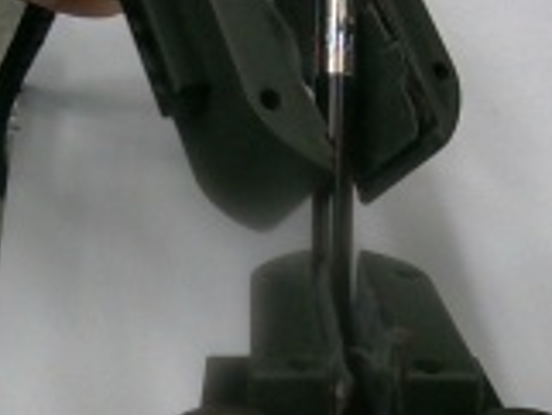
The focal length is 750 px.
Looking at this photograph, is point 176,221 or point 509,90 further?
point 509,90

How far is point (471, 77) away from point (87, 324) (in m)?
0.176

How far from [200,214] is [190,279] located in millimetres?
28

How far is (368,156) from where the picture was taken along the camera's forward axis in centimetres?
11.4

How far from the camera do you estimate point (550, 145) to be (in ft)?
0.883

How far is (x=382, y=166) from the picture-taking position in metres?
0.115

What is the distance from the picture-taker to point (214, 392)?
85 mm

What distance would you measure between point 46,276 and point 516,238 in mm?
148

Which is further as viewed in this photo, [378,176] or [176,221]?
[176,221]

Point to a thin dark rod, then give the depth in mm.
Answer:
(334,132), 110 mm

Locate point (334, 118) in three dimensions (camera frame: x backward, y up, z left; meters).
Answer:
(-0.110, 0.013, -0.008)

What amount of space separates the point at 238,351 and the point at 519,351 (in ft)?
0.259

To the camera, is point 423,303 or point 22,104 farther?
point 22,104

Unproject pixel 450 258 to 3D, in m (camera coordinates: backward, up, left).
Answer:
(-0.232, -0.016, -0.054)

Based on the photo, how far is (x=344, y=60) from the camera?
110 millimetres

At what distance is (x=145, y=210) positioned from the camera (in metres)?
0.249

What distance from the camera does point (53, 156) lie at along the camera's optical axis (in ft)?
0.886

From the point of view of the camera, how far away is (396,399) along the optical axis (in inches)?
2.96
